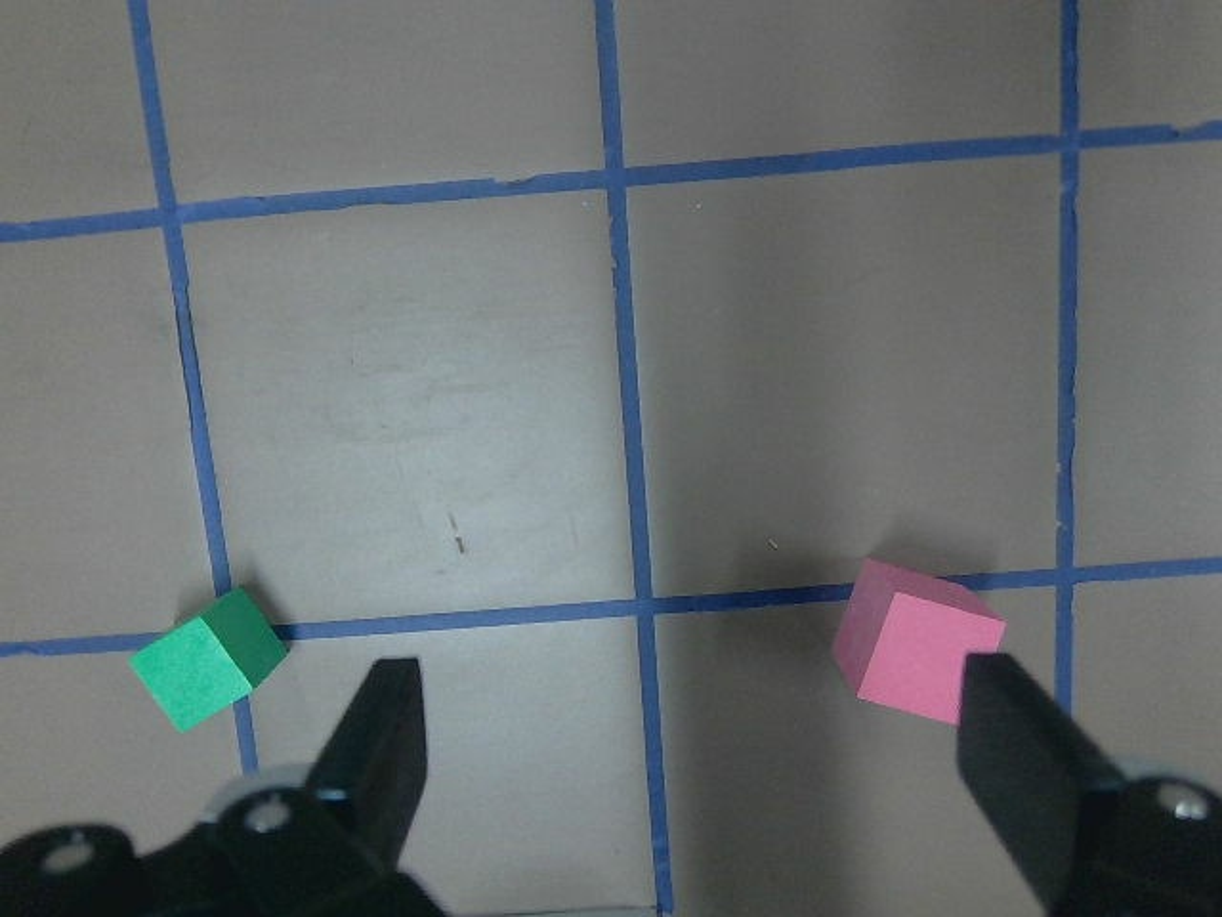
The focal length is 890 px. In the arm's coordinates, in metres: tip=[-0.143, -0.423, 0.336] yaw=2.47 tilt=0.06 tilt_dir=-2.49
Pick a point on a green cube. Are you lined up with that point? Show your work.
Green cube: at (207, 660)
Spot straight below the gripper: (652, 437)
Gap right in the image ≈ -0.233 m
Gap up in the image ≈ -0.104 m
Image right, in the arm's axes = (cos(yaw), sin(yaw)) = (cos(2.47), sin(2.47)) = (-0.783, 0.622)
Image up, in the arm's axes = (-sin(yaw), cos(yaw)) = (-0.622, -0.783)
Move = gap right · image right + gap up · image up = -0.233 · (-0.783, 0.622) + (-0.104) · (-0.622, -0.783) = (0.247, -0.063) m
Goal = tip + move = (-0.143, -0.423) + (0.247, -0.063) = (0.104, -0.486) m
Distance to move = √(0.247² + (-0.063)²) = 0.255 m
Lined up (within 0.02 m)? 0.255 ≥ 0.02, so no
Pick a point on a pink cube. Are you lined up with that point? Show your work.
Pink cube: at (917, 640)
Spot straight below the gripper: (652, 437)
Gap right in the image ≈ 0.130 m
Gap up in the image ≈ -0.097 m
Image right, in the arm's axes = (cos(yaw), sin(yaw)) = (cos(2.47), sin(2.47)) = (-0.783, 0.622)
Image up, in the arm's axes = (-sin(yaw), cos(yaw)) = (-0.622, -0.783)
Move = gap right · image right + gap up · image up = 0.130 · (-0.783, 0.622) + (-0.097) · (-0.622, -0.783) = (-0.041, 0.157) m
Goal = tip + move = (-0.143, -0.423) + (-0.041, 0.157) = (-0.184, -0.266) m
Distance to move = √((-0.041)² + 0.157²) = 0.162 m
Lined up (within 0.02 m)? 0.162 ≥ 0.02, so no
